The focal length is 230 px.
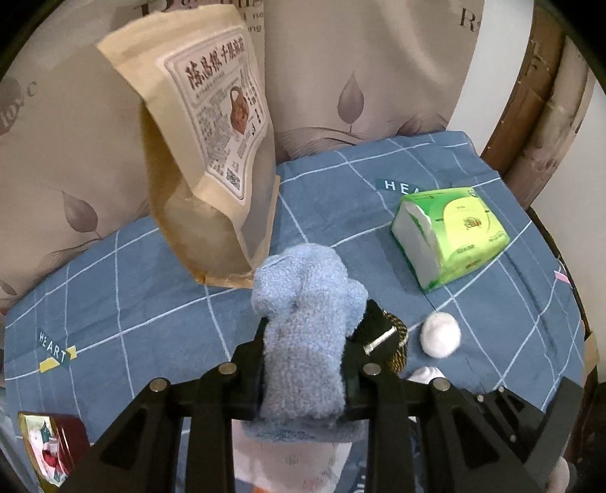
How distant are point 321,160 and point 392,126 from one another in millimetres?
169

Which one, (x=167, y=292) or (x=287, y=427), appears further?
(x=167, y=292)

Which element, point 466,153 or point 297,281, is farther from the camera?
point 466,153

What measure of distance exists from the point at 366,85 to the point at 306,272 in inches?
12.77

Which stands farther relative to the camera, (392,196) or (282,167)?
(282,167)

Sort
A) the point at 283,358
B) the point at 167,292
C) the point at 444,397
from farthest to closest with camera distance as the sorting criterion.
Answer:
the point at 167,292 → the point at 283,358 → the point at 444,397

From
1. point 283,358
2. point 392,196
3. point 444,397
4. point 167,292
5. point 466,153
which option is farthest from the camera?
point 466,153

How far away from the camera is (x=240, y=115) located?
160 millimetres

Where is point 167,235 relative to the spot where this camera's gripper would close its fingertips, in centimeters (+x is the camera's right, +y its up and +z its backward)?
(-10.1, 5.5, -2.8)

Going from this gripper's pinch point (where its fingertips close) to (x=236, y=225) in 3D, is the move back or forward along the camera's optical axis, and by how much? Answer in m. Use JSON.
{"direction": "forward", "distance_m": 0.020}

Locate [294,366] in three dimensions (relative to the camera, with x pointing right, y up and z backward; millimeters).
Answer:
(-2, -38, -79)

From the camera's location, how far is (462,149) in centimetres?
38.6

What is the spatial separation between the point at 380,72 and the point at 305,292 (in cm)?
34.9

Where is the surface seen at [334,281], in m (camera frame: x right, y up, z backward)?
(0.018, -0.010, -0.117)

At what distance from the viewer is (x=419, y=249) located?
218 millimetres

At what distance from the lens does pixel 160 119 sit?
2.84 inches

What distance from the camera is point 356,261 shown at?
251 millimetres

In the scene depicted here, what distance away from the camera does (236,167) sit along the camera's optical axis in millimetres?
159

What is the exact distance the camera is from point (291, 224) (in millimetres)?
276

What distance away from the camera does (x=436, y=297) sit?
0.229m

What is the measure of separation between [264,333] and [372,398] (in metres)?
0.052

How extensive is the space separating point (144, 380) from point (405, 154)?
504mm

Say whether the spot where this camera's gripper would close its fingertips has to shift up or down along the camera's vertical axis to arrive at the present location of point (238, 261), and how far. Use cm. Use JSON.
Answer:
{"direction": "up", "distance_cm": 3.4}

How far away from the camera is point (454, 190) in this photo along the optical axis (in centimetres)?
23.2

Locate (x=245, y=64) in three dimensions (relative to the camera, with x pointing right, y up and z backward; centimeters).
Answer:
(-4.5, 16.7, -14.1)

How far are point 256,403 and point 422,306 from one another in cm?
21.7

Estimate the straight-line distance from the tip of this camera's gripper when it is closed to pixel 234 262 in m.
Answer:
0.087
